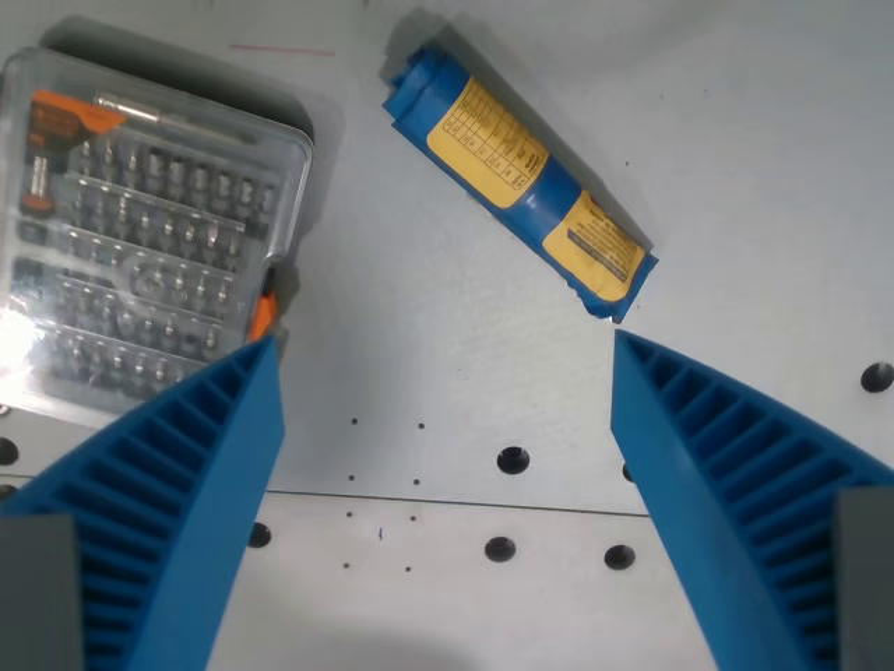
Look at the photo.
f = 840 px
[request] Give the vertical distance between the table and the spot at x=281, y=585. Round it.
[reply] About 0 inches
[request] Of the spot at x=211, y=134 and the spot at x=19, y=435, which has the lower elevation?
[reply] The spot at x=19, y=435
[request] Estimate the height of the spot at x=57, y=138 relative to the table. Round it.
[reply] About 1 inch
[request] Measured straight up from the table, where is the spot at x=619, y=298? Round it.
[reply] About 1 inch
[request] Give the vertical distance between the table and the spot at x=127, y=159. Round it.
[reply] About 1 inch
